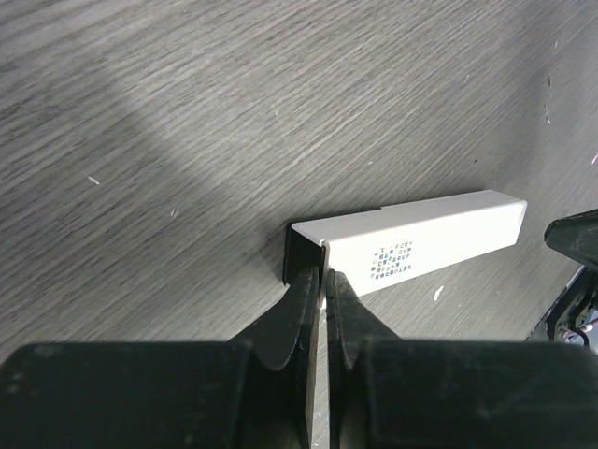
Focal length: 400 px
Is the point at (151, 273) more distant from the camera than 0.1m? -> yes
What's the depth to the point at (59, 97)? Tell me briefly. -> About 0.104m.
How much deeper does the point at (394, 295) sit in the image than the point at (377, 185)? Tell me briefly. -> My estimate is 0.040m.
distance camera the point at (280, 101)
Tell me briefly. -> Roughly 0.141m from the viewpoint.
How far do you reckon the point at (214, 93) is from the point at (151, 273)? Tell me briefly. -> Best guess: 0.061m.
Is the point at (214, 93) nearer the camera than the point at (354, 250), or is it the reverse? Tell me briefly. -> That's the point at (214, 93).
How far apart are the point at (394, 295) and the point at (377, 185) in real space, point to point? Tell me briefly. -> Roughly 0.072m in a straight line.
